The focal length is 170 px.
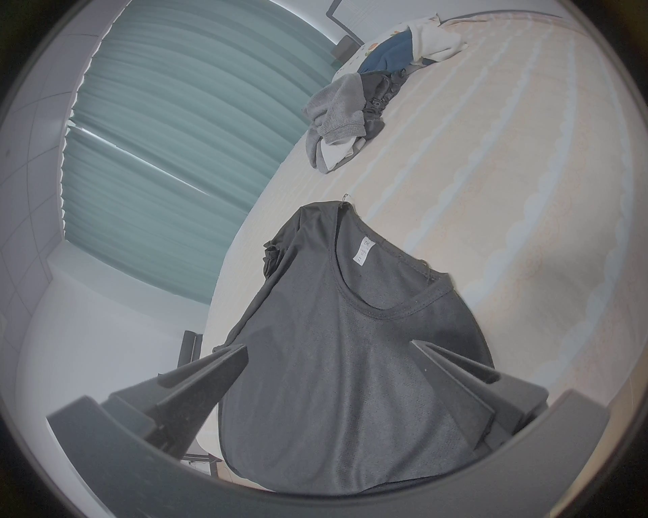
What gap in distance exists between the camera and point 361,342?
154 millimetres

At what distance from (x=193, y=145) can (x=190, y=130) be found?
0.13 metres

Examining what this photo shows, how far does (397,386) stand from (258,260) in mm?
488

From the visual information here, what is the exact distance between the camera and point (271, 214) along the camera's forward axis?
2.069ft

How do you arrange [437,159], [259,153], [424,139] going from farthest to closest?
1. [259,153]
2. [424,139]
3. [437,159]

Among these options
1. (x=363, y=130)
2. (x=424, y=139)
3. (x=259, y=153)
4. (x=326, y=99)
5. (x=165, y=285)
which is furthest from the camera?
(x=165, y=285)

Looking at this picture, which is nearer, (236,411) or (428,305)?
(428,305)

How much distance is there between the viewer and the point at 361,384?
13.5 centimetres

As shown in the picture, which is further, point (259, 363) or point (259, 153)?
point (259, 153)

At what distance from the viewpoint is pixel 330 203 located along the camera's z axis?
288mm

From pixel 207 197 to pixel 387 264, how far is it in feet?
5.98

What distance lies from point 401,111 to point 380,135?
0.228 feet

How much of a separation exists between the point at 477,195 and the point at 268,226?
0.58 meters

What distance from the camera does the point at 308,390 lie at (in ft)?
0.58

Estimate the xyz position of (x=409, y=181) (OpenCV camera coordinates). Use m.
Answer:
(0.104, -0.094, 0.188)

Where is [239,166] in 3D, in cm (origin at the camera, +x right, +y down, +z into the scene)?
(-74.5, -82.0, 134.0)

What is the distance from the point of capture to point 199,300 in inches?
88.39

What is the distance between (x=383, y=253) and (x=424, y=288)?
60 mm

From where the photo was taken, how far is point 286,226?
39.3 cm

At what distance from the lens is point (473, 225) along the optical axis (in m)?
0.12

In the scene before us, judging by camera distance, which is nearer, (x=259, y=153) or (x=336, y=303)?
(x=336, y=303)

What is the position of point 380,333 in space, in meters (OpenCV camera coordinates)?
(0.051, 0.066, 0.144)

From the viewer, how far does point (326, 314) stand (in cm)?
20.4
